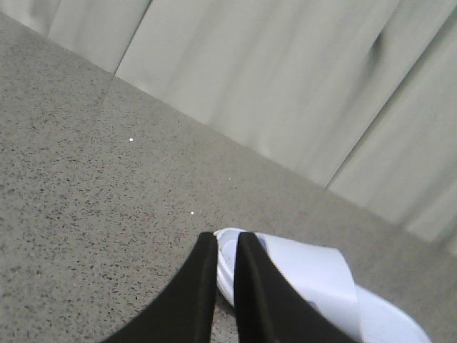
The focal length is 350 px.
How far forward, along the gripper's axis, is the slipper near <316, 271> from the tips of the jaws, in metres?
0.149 m

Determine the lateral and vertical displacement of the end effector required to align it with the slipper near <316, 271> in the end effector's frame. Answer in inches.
3.0 in right; 4.9 in down

